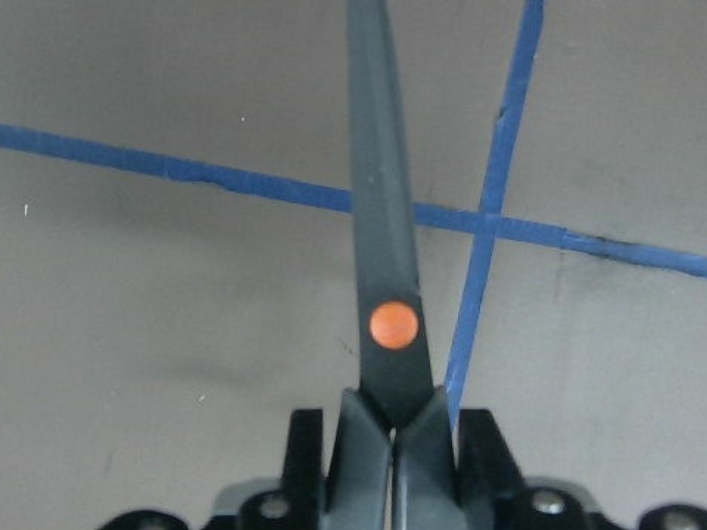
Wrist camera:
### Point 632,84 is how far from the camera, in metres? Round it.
That's 0.30 m.

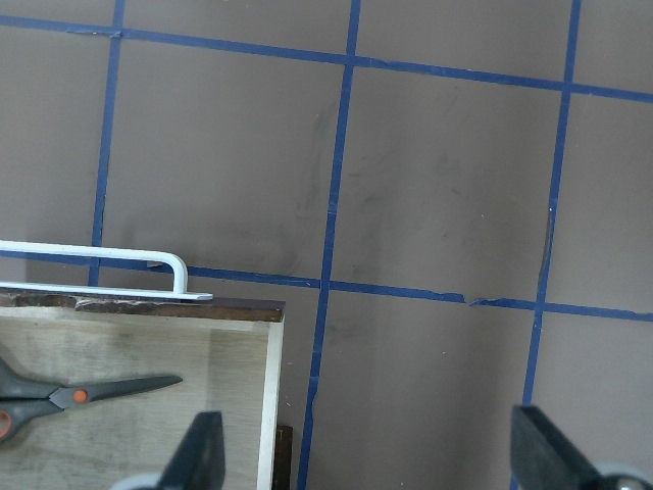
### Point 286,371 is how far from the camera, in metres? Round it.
That's 0.51 m.

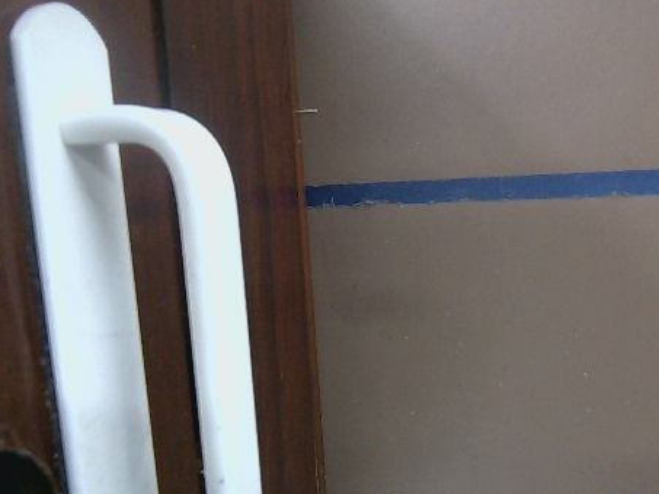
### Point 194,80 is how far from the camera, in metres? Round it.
That's 0.20 m.

